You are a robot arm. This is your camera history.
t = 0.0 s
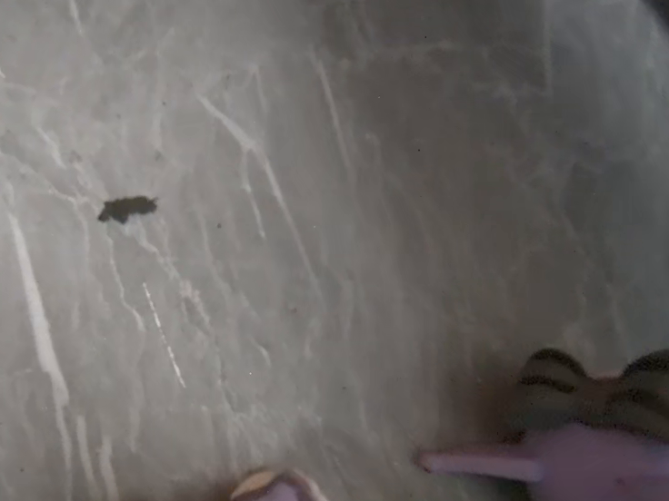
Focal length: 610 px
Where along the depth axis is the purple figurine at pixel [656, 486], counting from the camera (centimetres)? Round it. About 11 centimeters
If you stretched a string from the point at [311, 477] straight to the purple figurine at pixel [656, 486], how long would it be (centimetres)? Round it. About 5 centimeters
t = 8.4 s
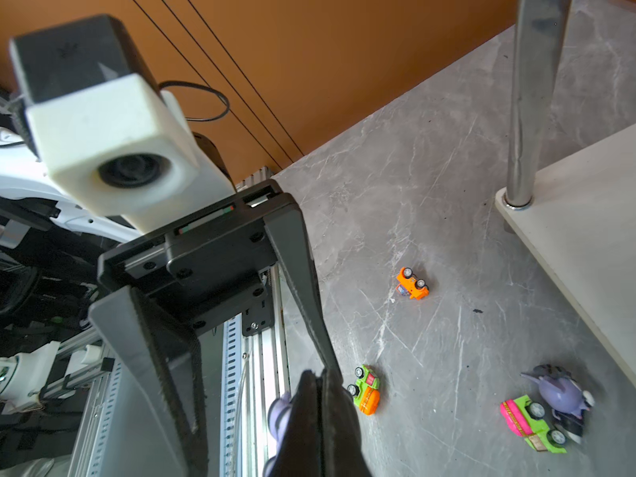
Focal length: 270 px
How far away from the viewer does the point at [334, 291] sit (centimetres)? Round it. About 46 centimeters
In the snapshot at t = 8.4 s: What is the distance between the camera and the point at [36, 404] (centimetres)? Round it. About 77 centimeters
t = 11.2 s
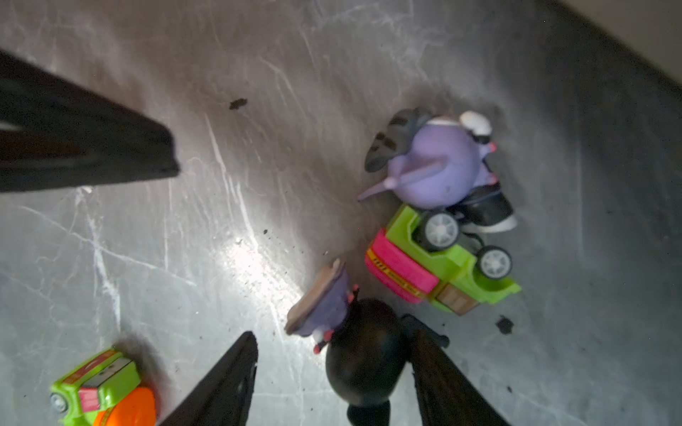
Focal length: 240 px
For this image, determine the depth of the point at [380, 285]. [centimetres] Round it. About 12 centimeters
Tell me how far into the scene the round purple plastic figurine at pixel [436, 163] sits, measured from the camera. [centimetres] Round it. About 8 centimeters
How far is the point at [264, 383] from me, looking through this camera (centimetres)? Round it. About 13 centimeters
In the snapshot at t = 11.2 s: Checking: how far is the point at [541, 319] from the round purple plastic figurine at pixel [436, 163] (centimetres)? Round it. About 9 centimeters
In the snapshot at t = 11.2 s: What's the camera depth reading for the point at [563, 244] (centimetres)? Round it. About 10 centimeters
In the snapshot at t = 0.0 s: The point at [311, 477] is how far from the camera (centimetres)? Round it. About 12 centimeters
